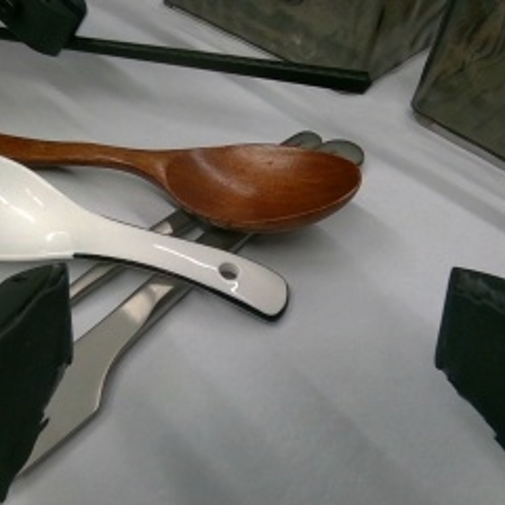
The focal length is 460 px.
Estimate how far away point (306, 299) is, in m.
0.148
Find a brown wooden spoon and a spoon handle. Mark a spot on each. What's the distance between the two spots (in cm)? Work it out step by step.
Brown wooden spoon: at (259, 188), depth ≈ 15.0 cm
Spoon handle: at (219, 270), depth ≈ 14.3 cm
Offset across the image ≈ 3.0 cm
Depth offset = 15.0 − 14.3 = 0.7 cm
Total distance = √(offset across the image² + depth offset²) = √(3.0² + 0.7²) = 3.1 cm
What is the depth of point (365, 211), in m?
0.170
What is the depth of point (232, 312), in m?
0.146
